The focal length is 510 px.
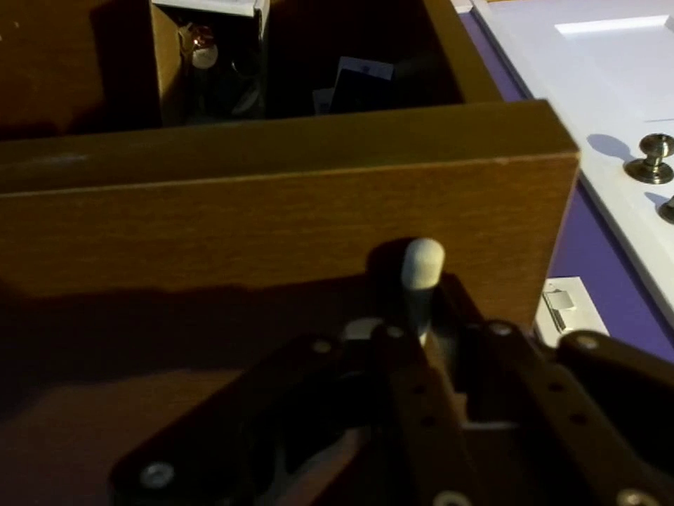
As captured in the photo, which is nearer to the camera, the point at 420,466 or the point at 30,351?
the point at 420,466

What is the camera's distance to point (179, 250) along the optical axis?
16.2cm

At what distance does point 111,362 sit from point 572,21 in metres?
1.500

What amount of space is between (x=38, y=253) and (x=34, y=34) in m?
0.408

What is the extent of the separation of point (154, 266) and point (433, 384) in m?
0.105

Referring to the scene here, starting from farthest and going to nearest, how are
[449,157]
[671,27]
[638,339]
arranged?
1. [671,27]
2. [638,339]
3. [449,157]

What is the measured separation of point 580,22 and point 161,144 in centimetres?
148.9

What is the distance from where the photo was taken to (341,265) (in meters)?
0.168

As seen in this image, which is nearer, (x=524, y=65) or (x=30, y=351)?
(x=30, y=351)

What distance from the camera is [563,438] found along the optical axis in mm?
84

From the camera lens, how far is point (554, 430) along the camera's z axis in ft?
0.284

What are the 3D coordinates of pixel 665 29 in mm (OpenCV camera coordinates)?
(817, -555, 1310)

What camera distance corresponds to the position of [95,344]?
19.1 centimetres

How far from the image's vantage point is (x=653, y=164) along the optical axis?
33.64 inches

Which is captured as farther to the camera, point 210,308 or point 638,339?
point 638,339

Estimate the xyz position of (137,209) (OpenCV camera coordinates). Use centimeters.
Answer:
(-5.9, -1.3, 15.1)

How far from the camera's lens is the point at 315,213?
15.4 cm

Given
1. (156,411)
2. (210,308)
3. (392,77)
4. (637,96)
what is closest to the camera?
(210,308)

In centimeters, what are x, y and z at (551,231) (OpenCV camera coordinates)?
(6.6, -0.7, 16.0)

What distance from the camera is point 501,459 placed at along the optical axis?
0.088 m

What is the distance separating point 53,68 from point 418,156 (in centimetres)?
48.1

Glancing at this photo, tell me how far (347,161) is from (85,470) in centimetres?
21.6

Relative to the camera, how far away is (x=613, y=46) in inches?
49.38
